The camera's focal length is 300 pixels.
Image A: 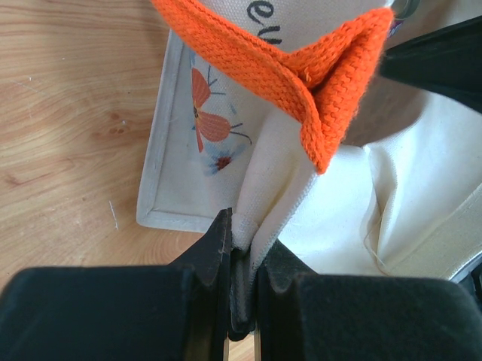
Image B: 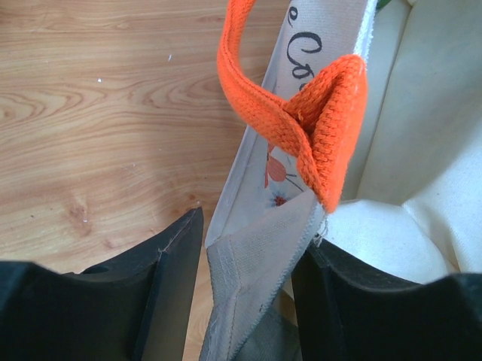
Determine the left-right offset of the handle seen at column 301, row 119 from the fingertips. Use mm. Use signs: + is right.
18

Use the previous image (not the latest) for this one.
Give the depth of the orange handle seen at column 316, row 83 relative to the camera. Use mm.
69

